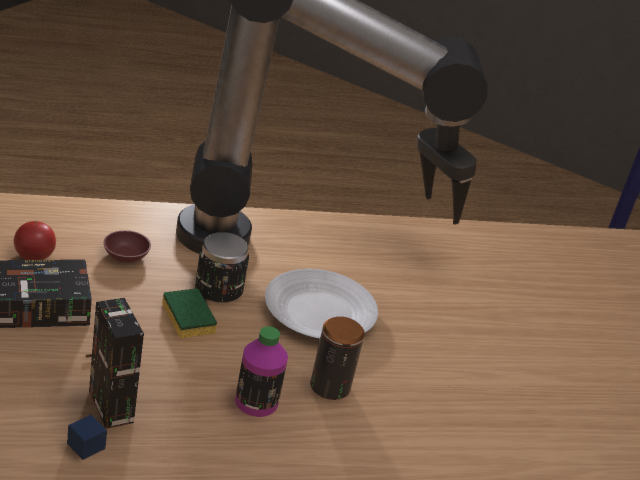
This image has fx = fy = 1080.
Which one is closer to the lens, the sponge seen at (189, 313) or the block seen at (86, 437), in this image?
The block is nearer.
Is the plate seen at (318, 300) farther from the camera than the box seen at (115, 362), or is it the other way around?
That's the plate.
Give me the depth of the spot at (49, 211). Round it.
It's roughly 200 cm from the lens.
